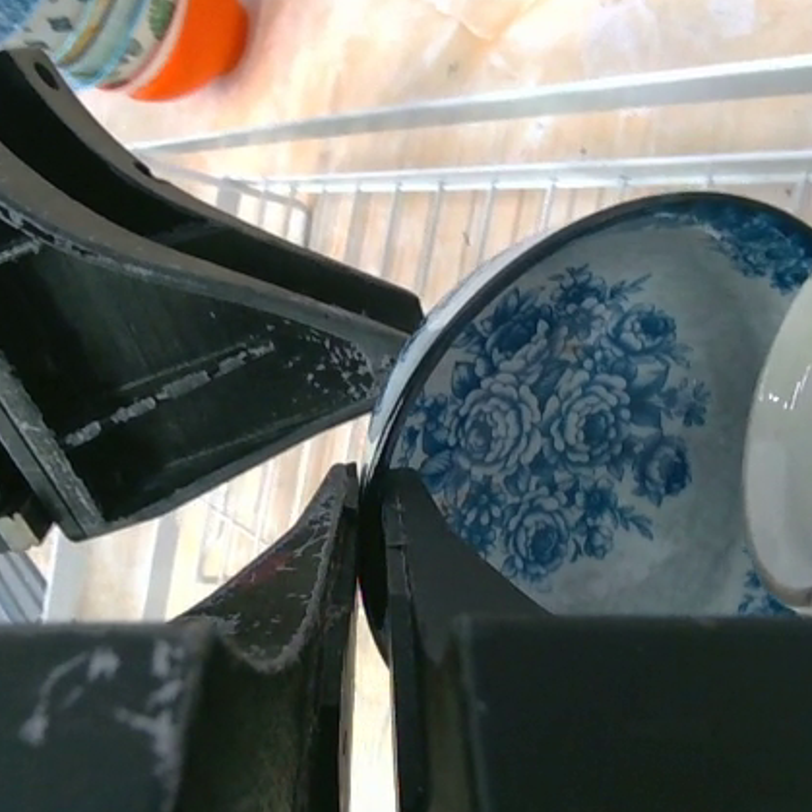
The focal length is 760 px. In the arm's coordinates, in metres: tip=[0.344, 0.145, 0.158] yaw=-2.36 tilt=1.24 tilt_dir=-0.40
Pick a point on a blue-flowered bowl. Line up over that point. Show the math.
Blue-flowered bowl: pixel (566, 400)
Going straight down, the gripper lands at: (715, 493)
Gap right in the image ≈ 0.022 m (measured parallel to the ground, though from here the point appears left of the landing spot)
Gap up in the image ≈ 0.016 m
Image right, in the arm's axes = (cos(yaw), sin(yaw)) = (cos(-2.36), sin(-2.36)) = (-0.710, -0.704)
Image up, in the arm's axes = (-sin(yaw), cos(yaw)) = (0.704, -0.710)
Move = gap right · image right + gap up · image up = 0.022 · (-0.710, -0.704) + 0.016 · (0.704, -0.710) = (-0.004, -0.027) m
New position = tip + move = (0.344, 0.145) + (-0.004, -0.027) = (0.340, 0.118) m
Distance to move = √((-0.004)² + (-0.027)²) = 0.027 m
Lined up before moving (within 0.02 m)? 0.027 ≥ 0.02, so no
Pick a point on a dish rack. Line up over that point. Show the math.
Dish rack: pixel (468, 210)
Going straight down, the gripper lands at: (715, 493)
Gap right in the image ≈ -0.100 m
Gap up in the image ≈ 0.126 m
Image right, in the arm's axes = (cos(yaw), sin(yaw)) = (cos(-2.36), sin(-2.36)) = (-0.710, -0.704)
Image up, in the arm's axes = (-sin(yaw), cos(yaw)) = (0.704, -0.710)
Move = gap right · image right + gap up · image up = -0.100 · (-0.710, -0.704) + 0.126 · (0.704, -0.710) = (0.160, -0.019) m
New position = tip + move = (0.344, 0.145) + (0.160, -0.019) = (0.504, 0.126) m
Distance to move = √(0.160² + (-0.019)²) = 0.161 m
Lined up before moving (within 0.02 m)? 0.161 ≥ 0.02, so no
